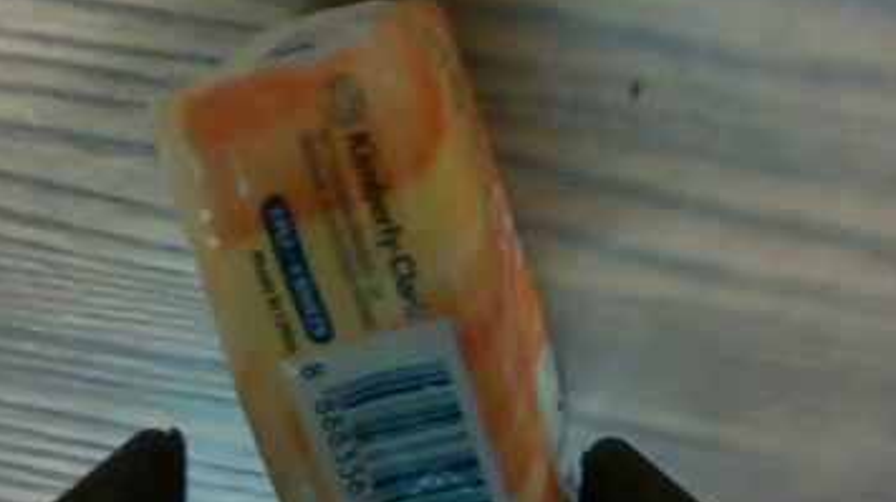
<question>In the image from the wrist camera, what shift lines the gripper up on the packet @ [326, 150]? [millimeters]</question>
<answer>Go 5 mm left and 43 mm up.</answer>
